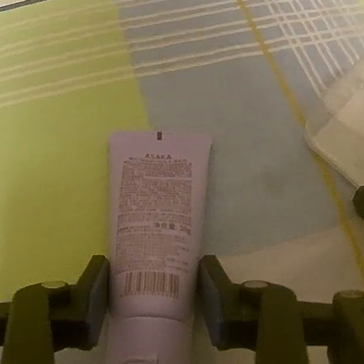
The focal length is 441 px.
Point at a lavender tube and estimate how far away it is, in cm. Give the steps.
Pixel: (158, 210)
Opposite edges: (110, 257), (198, 259)
Size in the image = √((198 − 110)² + (259 − 257)²) = 88 px
Physical size ≈ 3.0 cm
Depth = focal length × physical size / size in the image = 441 × 3.0 / 88 = 15.0 cm
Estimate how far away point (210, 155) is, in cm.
19.5
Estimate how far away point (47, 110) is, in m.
0.21
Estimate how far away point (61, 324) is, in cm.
9.7
